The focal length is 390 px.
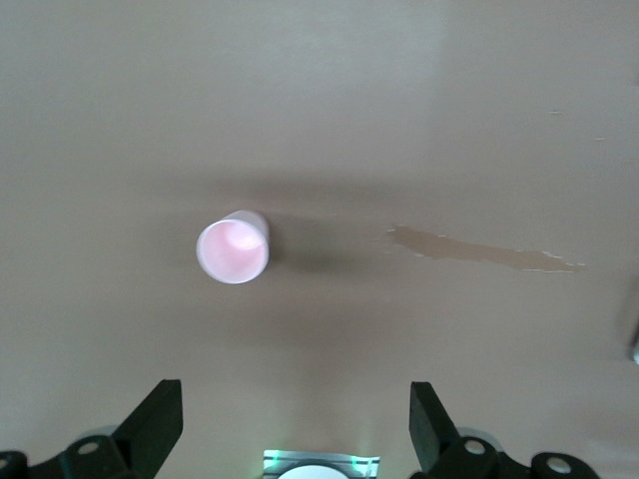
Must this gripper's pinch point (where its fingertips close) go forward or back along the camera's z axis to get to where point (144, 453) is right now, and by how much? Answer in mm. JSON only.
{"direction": "back", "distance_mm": 44}

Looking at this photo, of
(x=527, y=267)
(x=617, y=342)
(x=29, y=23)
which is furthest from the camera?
(x=617, y=342)

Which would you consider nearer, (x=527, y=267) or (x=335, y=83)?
(x=335, y=83)

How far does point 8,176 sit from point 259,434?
516 millimetres

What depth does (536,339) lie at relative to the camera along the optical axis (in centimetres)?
57.2

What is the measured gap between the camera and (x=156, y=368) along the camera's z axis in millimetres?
587

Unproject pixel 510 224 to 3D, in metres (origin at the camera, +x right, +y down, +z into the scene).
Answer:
(0.249, -0.026, 0.511)

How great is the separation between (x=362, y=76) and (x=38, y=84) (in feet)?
1.247

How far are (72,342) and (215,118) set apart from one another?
0.400 meters

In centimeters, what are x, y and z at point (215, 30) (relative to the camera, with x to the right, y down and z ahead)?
(-12.1, -24.0, 43.2)

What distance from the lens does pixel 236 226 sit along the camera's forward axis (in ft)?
1.686

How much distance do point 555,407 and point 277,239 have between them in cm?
52.0

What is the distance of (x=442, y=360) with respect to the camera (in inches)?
22.97

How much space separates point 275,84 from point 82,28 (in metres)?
0.222

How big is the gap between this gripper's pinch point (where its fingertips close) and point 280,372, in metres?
0.450

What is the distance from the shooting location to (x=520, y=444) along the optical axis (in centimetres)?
64.0

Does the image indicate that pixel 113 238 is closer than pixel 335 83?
No

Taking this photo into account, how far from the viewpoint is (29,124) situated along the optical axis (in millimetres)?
465

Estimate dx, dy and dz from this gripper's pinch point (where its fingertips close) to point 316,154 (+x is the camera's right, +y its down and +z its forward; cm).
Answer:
(0.2, -17.3, 31.5)

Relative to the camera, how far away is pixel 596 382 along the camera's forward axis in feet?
1.961

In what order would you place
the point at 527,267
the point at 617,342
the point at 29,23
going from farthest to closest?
the point at 617,342, the point at 527,267, the point at 29,23

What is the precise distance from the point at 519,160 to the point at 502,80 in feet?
0.326

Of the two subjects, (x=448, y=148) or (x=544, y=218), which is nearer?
(x=448, y=148)

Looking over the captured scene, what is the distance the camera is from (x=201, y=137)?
0.472 m

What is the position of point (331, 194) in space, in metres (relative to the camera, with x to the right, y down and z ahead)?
(0.012, -0.064, 0.497)

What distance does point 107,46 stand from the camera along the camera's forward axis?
436 mm

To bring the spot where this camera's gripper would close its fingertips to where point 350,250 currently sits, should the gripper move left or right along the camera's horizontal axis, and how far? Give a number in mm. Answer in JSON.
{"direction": "right", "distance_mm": 49}
